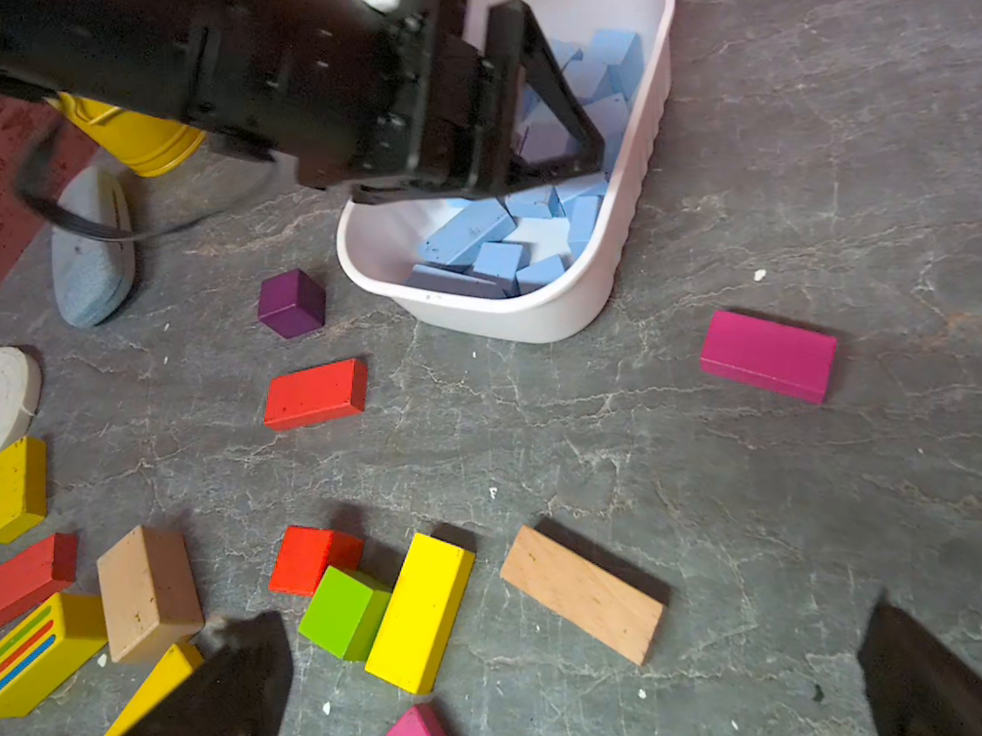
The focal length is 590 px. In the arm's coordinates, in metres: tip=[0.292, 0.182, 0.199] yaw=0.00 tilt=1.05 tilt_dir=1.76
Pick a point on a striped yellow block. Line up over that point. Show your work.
Striped yellow block: at (32, 653)
Going straight down, the gripper lands at: (706, 687)
Error right in the image ≈ -0.349 m
Error up in the image ≈ 0.013 m
Image right, in the arm's axes = (cos(yaw), sin(yaw)) = (cos(0.00), sin(0.00)) = (1.000, 0.000)
Image up, in the arm's axes = (-sin(yaw), cos(yaw)) = (0.000, 1.000)
Move = error right * image right + error up * image up = -0.349 * (1.000, 0.000) + 0.013 * (0.000, 1.000) = (-0.349, 0.013) m
Goal = tip + move = (0.292, 0.182) + (-0.349, 0.013) = (-0.057, 0.195) m
Distance to move = sqrt((-0.349)^2 + 0.013^2) = 0.349 m
Lined up to begin with (within 0.02 m)? 0.349 >= 0.02, so no
